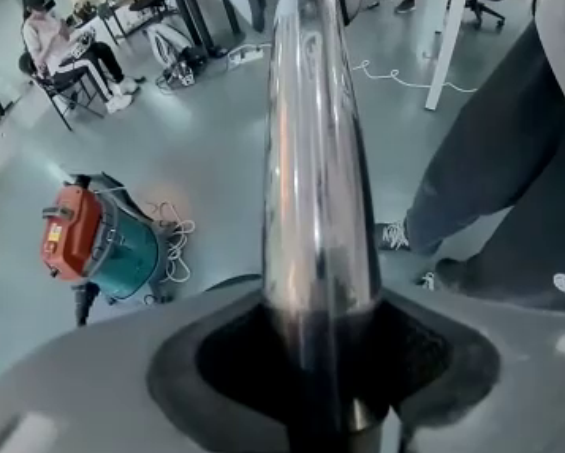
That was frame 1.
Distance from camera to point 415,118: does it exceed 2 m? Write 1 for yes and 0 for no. 0
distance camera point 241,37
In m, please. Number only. 1.77
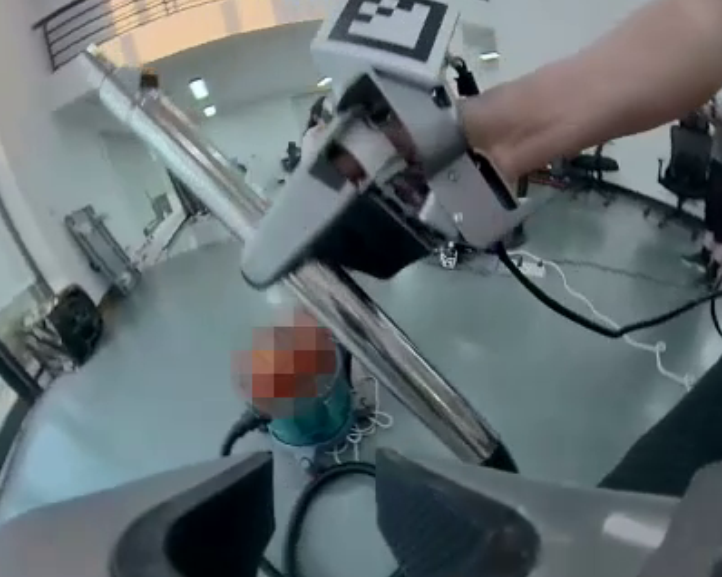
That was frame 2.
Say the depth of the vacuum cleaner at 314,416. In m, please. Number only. 0.75
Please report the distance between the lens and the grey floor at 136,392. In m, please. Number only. 1.24
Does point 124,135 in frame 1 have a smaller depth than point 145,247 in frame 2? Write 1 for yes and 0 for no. 1
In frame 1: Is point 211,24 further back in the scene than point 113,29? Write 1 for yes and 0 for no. 0
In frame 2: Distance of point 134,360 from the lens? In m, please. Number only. 1.50
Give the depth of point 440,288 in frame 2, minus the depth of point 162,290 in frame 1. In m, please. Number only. 0.70
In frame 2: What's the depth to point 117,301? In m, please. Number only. 2.40
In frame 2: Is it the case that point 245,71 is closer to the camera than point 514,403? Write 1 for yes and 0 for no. 0
